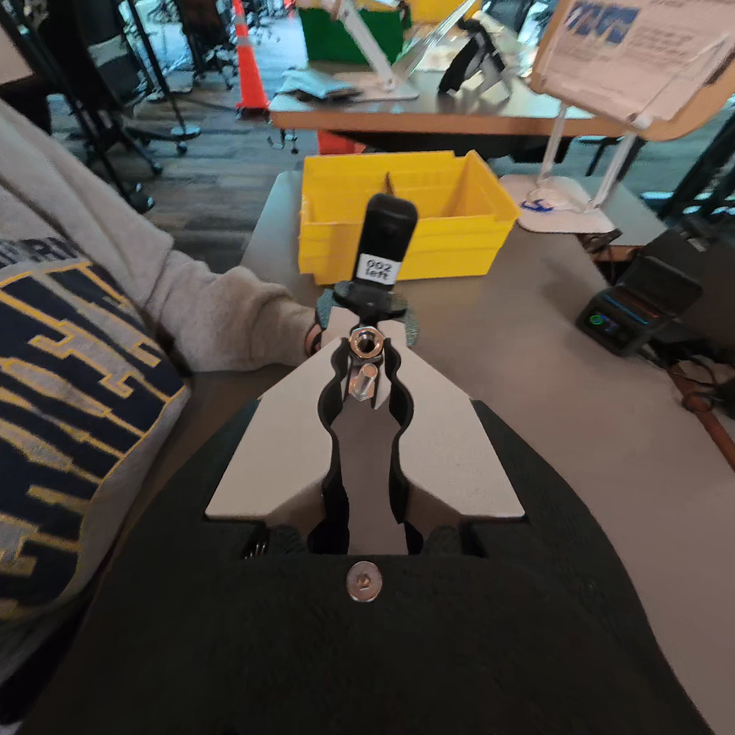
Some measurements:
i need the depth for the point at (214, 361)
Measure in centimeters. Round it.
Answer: It's 36 cm away.
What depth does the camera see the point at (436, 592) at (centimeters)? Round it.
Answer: Close to 5 cm.
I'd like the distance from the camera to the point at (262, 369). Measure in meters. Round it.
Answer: I'd say 0.38 m.
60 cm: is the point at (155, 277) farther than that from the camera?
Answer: No
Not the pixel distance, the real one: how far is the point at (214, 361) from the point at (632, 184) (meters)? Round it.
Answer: Just about 2.94 m.
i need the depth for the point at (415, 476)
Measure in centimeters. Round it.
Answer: About 7 cm.
